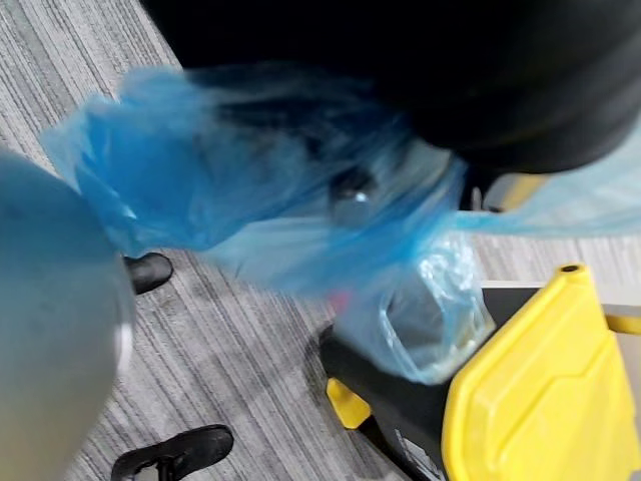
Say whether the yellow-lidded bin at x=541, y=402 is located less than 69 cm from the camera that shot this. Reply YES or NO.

YES

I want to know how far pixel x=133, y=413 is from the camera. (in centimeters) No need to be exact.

52

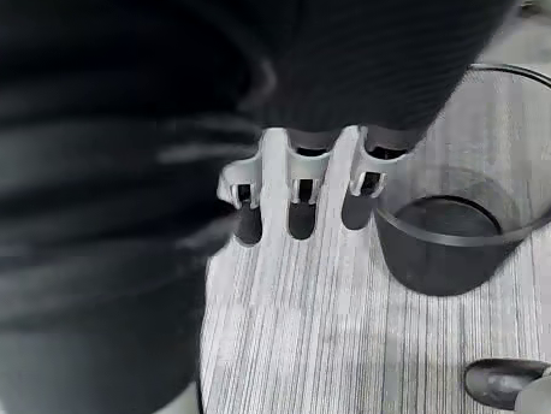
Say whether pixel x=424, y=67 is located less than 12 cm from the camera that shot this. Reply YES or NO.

YES

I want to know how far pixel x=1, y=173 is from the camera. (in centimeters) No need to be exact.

4

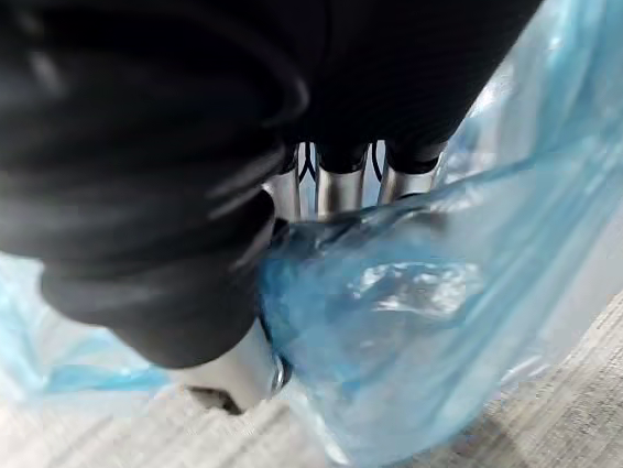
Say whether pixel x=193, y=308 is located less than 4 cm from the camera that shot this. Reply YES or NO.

NO

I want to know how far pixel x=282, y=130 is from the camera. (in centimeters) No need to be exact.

7

